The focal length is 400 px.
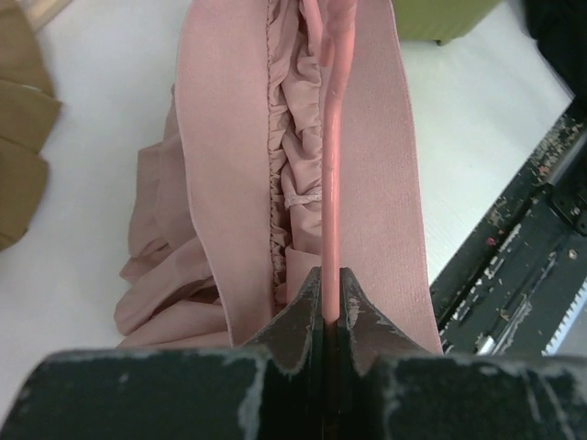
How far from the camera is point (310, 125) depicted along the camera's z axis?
0.175 meters

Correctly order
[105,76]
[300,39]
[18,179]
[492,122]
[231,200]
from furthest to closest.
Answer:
[492,122], [105,76], [18,179], [300,39], [231,200]

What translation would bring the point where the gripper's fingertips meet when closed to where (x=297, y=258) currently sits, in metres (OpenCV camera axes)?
(-0.013, -0.003, 0.013)

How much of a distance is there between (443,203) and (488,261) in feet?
0.283

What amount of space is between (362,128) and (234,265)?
77 mm

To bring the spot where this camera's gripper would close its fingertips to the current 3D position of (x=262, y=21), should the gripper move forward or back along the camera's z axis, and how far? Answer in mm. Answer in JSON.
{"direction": "forward", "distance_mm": 23}

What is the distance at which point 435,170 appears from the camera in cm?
44.7

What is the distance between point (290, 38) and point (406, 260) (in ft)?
0.358

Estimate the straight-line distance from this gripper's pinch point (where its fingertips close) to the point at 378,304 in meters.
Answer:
0.025

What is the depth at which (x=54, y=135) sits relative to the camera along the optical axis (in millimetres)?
378

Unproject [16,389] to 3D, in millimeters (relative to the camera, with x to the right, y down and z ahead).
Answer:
(-214, 132, 332)

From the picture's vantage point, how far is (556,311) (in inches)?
17.10

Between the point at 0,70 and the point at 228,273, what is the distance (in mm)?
317

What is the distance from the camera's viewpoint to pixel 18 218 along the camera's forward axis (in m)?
0.345

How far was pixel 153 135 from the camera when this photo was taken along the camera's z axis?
39.5 cm

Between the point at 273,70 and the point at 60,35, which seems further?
the point at 60,35

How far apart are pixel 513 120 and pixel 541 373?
545 millimetres

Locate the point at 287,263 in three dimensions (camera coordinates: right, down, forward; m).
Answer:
(-0.002, 0.018, 0.165)

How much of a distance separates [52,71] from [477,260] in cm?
47.2

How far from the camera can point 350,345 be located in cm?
7.5

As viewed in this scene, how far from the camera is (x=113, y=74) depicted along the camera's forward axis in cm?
40.0

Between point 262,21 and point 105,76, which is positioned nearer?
point 262,21

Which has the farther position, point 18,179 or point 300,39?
point 18,179

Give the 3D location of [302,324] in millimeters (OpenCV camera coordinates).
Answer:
(2, 23, 88)

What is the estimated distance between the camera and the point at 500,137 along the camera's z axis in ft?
1.560

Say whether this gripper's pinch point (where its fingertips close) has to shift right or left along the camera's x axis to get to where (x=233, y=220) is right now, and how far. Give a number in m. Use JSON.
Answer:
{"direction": "left", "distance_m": 0.037}

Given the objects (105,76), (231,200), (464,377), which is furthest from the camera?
(105,76)
